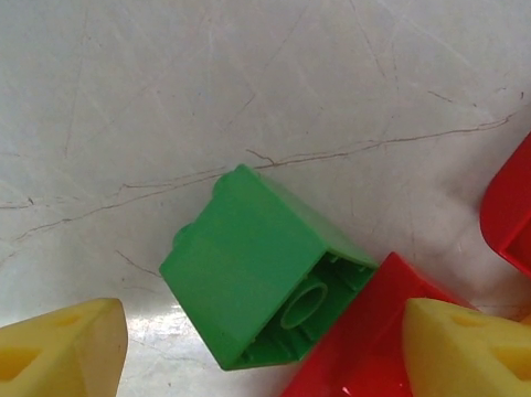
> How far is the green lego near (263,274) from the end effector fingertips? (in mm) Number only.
16
